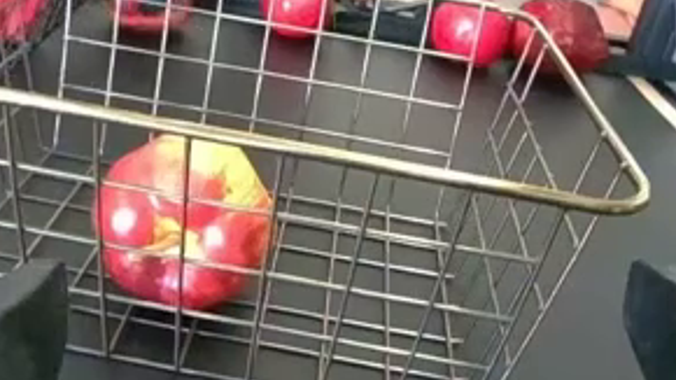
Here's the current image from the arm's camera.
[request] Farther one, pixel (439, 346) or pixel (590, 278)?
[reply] Looks like pixel (590, 278).
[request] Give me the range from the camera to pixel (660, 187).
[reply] 54.6cm or so.
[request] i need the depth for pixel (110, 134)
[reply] Somewhere near 47.4cm.
